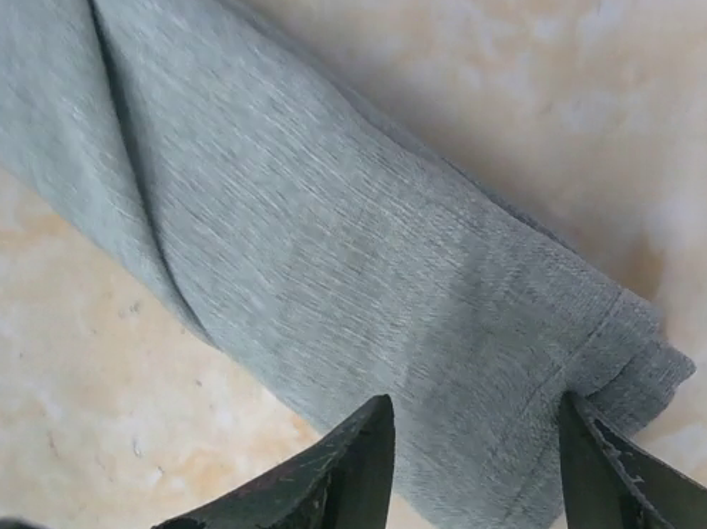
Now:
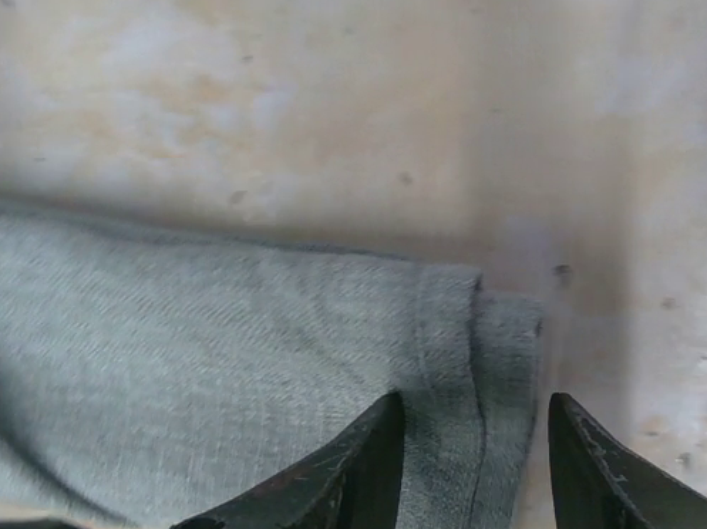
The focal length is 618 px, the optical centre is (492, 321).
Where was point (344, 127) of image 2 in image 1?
[671, 51]
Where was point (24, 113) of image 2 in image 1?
[346, 7]
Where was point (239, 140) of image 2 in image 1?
[559, 53]
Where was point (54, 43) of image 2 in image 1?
out of view
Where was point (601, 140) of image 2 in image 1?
out of view
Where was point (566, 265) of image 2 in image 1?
out of view
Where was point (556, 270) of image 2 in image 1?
out of view
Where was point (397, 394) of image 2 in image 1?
moved
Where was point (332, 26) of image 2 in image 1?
out of view
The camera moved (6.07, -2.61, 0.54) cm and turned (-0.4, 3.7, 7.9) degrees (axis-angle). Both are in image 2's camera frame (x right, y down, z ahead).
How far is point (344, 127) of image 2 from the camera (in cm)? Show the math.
Match in image 1: (671, 51)
Lens distortion: small
Without the rotation = (671, 51) rotated by (0.4, -3.7, -7.9) degrees = (591, 31)
Parallax in x = 591 - 344 = 247 px
Pixels from centre = 591 - 492 = 99 px
Depth = (focal length * move right - pixels from centre * move ahead) / parallax = (618 * 6.07 - 99 * 0.54) / 247 = (3751.26 - 53.46) / 247 = 3697.8 / 247 = 15.0 cm
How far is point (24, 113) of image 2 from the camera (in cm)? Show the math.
Match in image 1: (346, 7)
Lens distortion: too large to triangulate
Depth ≈ 16.1 cm
